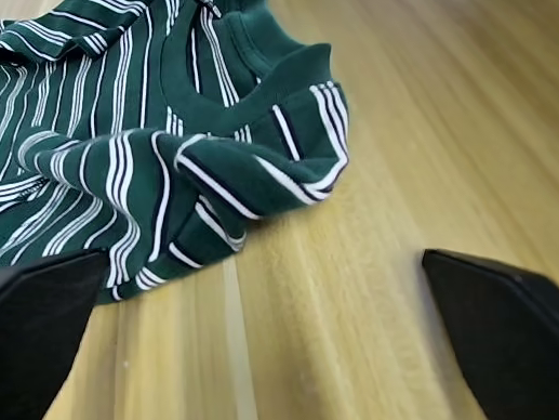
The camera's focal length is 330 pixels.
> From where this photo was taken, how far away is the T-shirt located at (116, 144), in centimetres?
Maybe 12.4 centimetres.
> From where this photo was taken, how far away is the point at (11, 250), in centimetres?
Maybe 14.4 centimetres.
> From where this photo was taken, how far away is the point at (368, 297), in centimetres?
Maybe 10.0 centimetres.
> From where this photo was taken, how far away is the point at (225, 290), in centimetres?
Maybe 11.3 centimetres.
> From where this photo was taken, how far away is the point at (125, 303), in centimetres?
Maybe 12.3 centimetres.
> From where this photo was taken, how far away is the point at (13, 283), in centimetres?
Maybe 5.8 centimetres.
